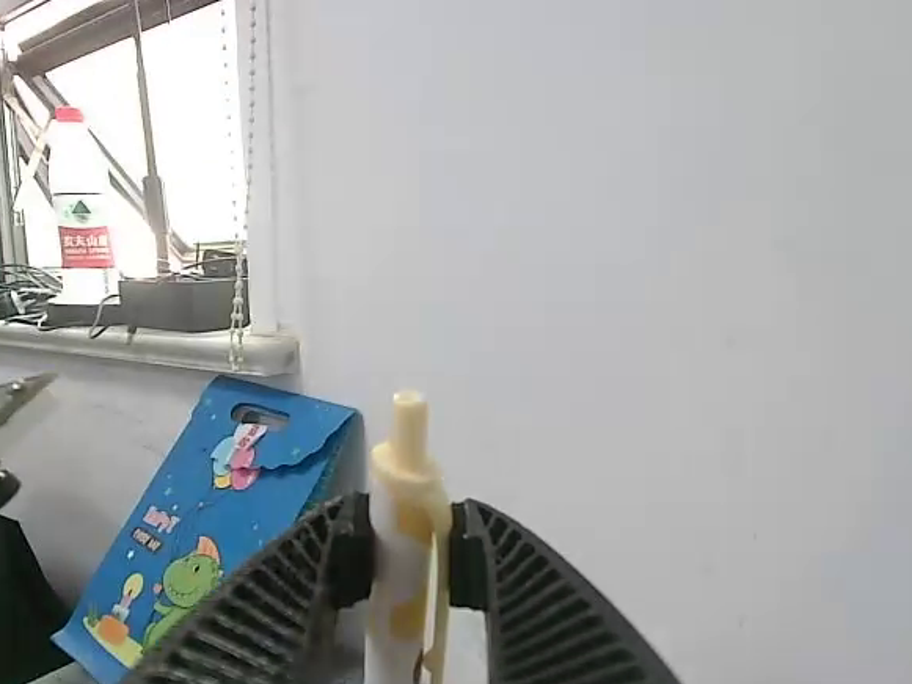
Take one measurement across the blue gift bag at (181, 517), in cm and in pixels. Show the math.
Actual size ≈ 27.5 cm
Opposite edges: (79, 601), (325, 402)
Size in the image = √((325 − 79)² + (601 − 402)²) = 316 px
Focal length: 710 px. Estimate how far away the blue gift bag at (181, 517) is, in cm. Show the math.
Depth = focal length × actual size ÷ size in the image = 710 × 27.5 ÷ 316 = 61.8 cm
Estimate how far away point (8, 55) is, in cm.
111.6
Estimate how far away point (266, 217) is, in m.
0.629
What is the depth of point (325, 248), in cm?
59.1
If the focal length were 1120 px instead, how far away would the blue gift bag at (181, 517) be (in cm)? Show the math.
Depth = focal length × actual size ÷ size in the image = 1120 × 27.5 ÷ 316 = 97.5 cm
